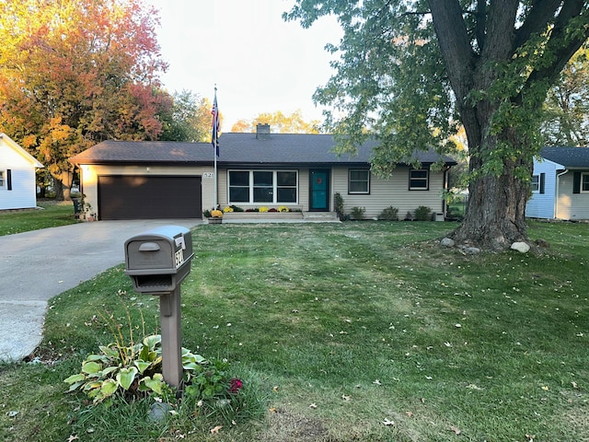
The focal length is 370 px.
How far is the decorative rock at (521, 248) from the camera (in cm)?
707.8
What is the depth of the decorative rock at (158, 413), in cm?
203.3
